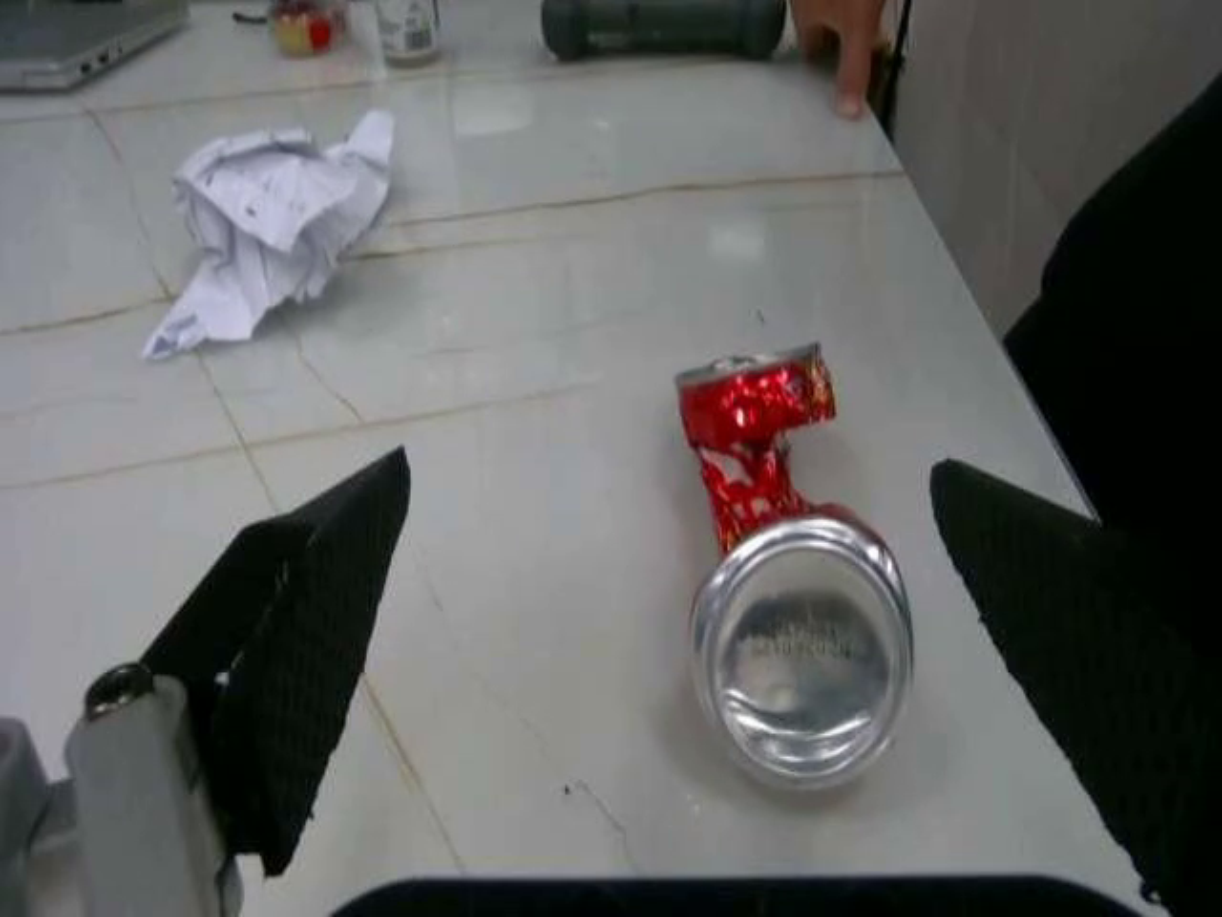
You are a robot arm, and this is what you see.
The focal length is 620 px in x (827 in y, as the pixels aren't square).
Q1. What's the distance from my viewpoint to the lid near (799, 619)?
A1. Somewhere near 6.1 inches.

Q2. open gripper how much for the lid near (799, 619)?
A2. About 2.1 inches across.

